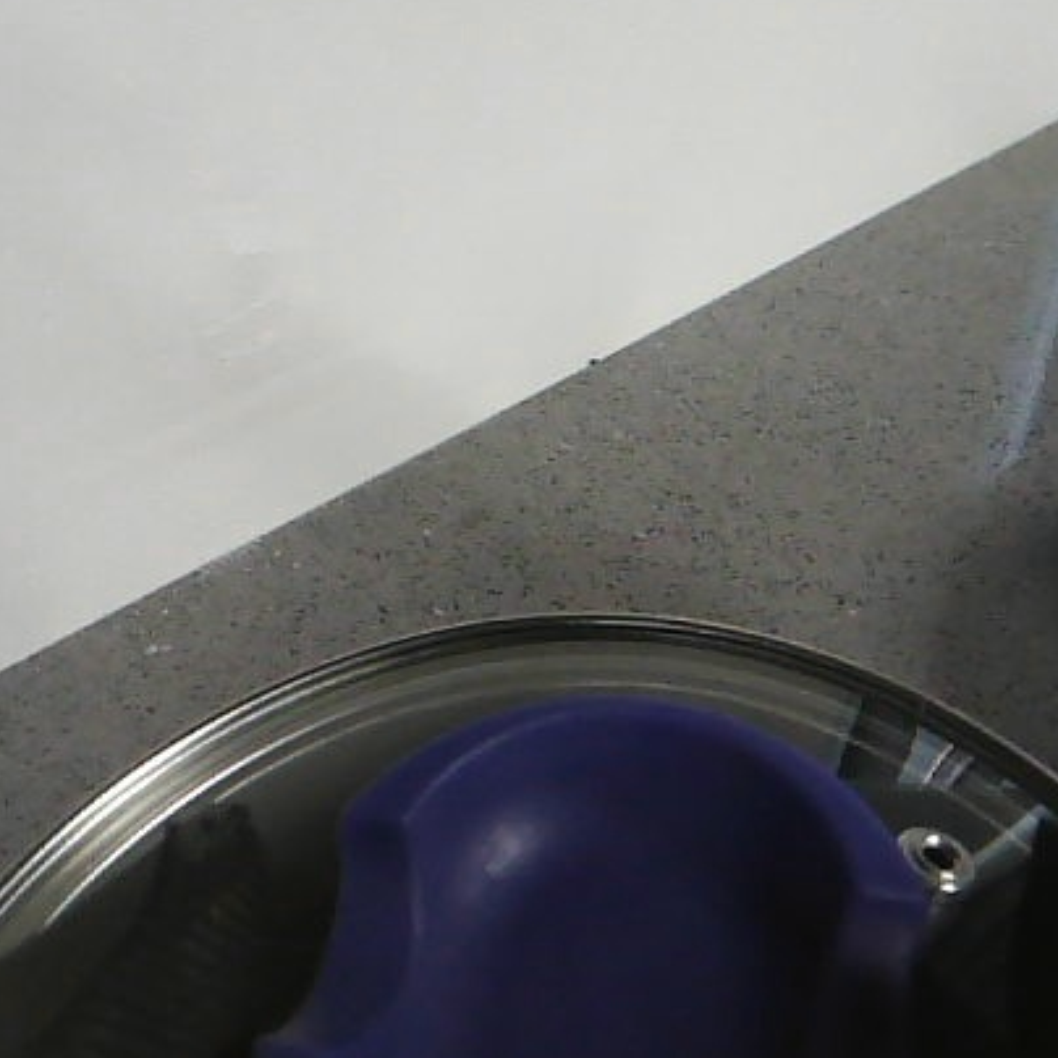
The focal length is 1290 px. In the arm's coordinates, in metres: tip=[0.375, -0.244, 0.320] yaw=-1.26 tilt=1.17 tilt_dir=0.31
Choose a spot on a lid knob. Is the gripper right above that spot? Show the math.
Lid knob: at (601, 967)
Going straight down, the gripper lands at: (646, 915)
Gap right in the picture ≈ -0.004 m
Gap up in the picture ≈ -0.005 m
Picture right, in the arm's axes = (cos(yaw), sin(yaw)) = (cos(-1.26), sin(-1.26)) = (0.306, -0.952)
Picture up, in the arm's axes = (-sin(yaw), cos(yaw)) = (0.952, 0.306)
Move = gap right × picture right + gap up × picture up = -0.004 × (0.306, -0.952) + (-0.005) × (0.952, 0.306) = (-0.006, 0.002) m
New position = tip + move = (0.375, -0.244) + (-0.006, 0.002) = (0.369, -0.242) m
Length of the move = √((-0.006)² + 0.002²) = 0.006 m
Lined up (within 0.02 m)? 0.006 < 0.02, so yes
